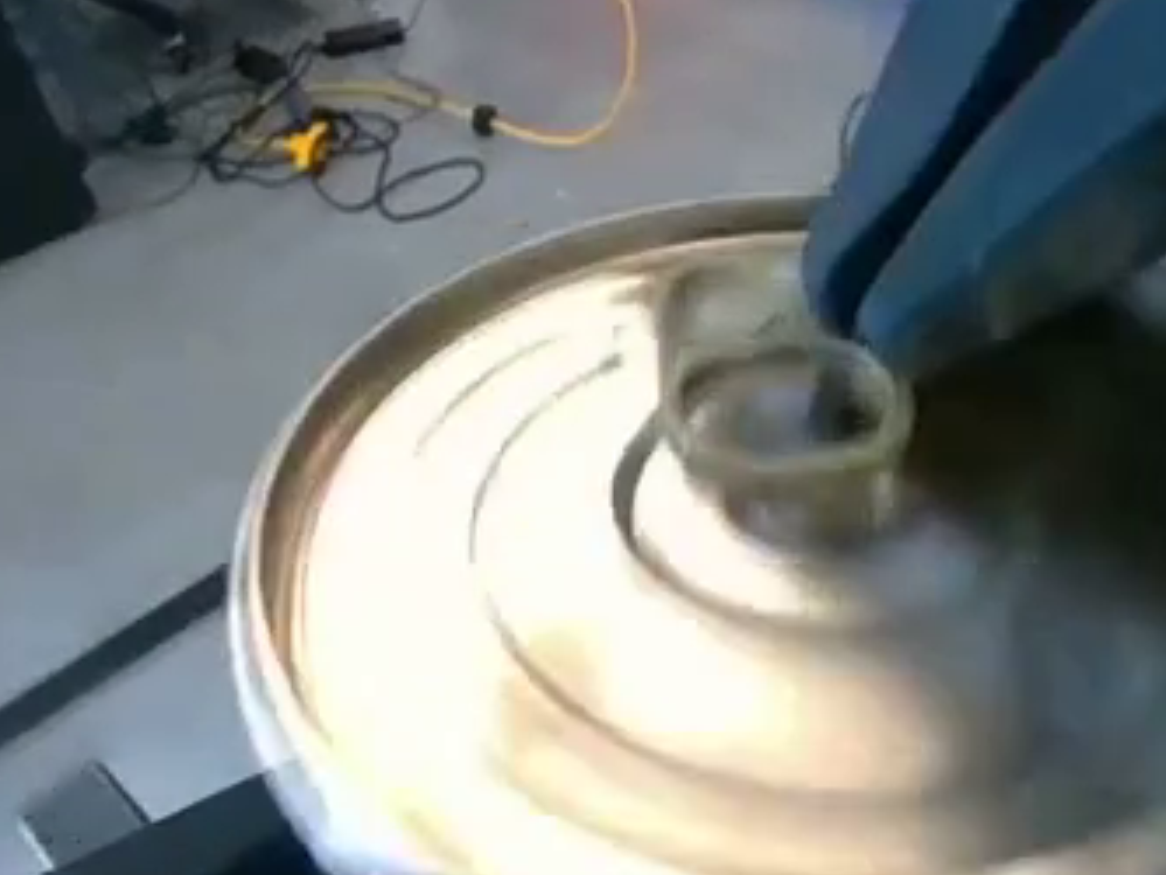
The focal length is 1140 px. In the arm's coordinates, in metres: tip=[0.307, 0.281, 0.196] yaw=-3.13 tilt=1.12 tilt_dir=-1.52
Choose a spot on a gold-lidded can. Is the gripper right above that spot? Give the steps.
Gold-lidded can: pixel (856, 649)
Where the gripper would land: (811, 788)
Offset right in the image ≈ 0.003 m
Offset up in the image ≈ -0.006 m, ignoring height (the point only appears above the landing spot because of the viewpoint)
Image right, in the arm's axes = (cos(yaw), sin(yaw)) = (cos(-3.13), sin(-3.13)) = (-1.000, -0.012)
Image up, in the arm's axes = (-sin(yaw), cos(yaw)) = (0.012, -1.000)
Move = offset right * image right + offset up * image up = 0.003 * (-1.000, -0.012) + (-0.006) * (0.012, -1.000) = (-0.003, 0.006) m
Goal = tip + move = (0.307, 0.281) + (-0.003, 0.006) = (0.304, 0.287) m
Length of the move = sqrt((-0.003)^2 + 0.006^2) = 0.007 m
Lined up (within 0.02 m)? 0.007 < 0.02, so yes
